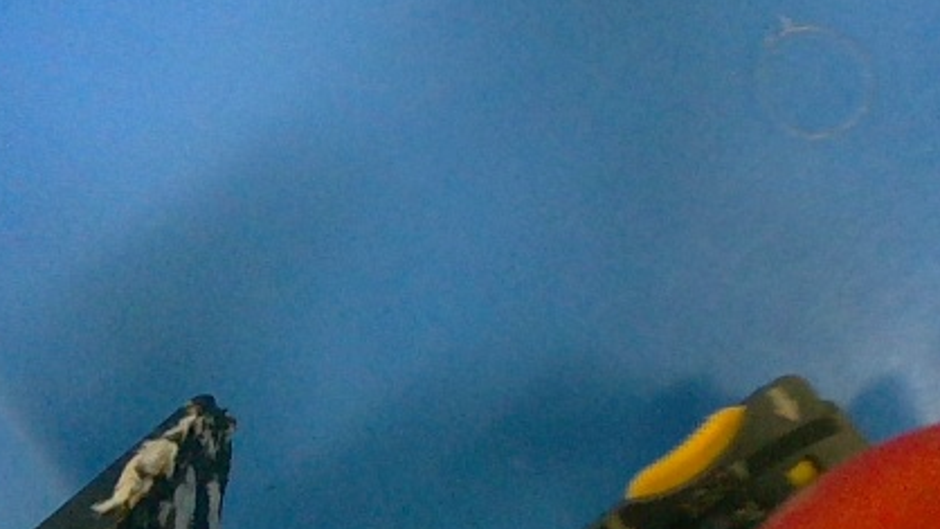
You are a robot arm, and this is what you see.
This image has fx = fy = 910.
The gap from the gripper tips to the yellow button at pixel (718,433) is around 17 mm.
